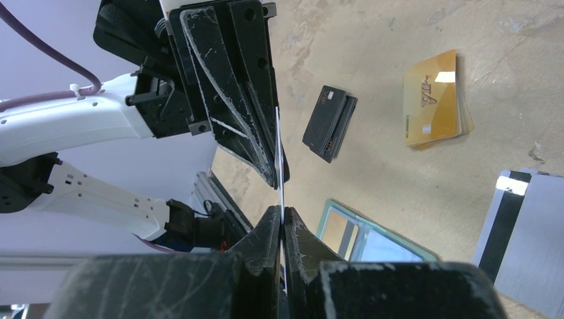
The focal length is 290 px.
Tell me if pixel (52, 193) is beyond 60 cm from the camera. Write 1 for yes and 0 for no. 0
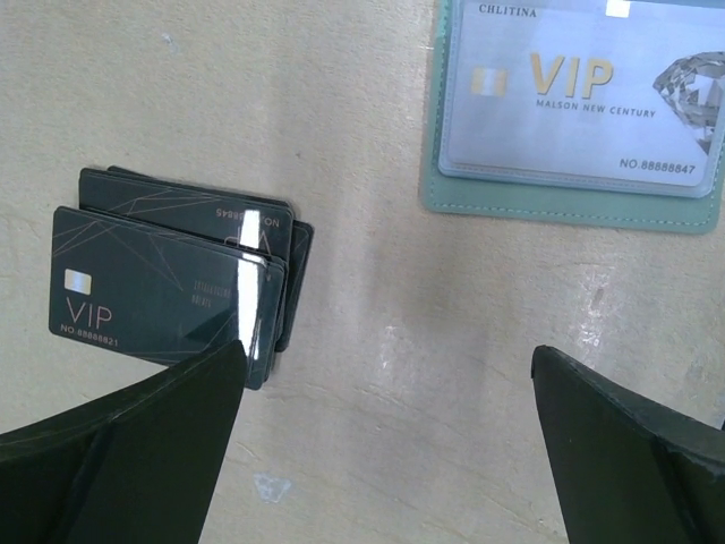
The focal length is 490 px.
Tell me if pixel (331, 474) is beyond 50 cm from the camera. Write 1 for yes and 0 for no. 0
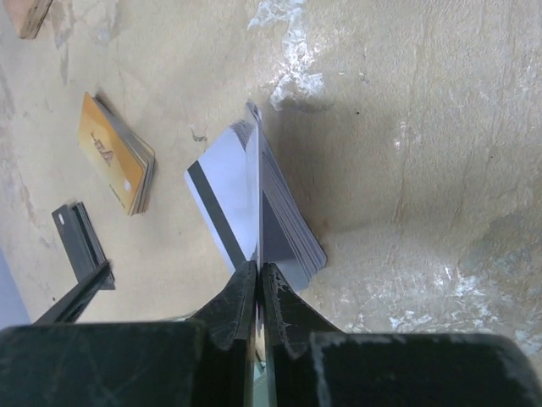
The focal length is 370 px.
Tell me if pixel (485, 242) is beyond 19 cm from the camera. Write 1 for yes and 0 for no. 0
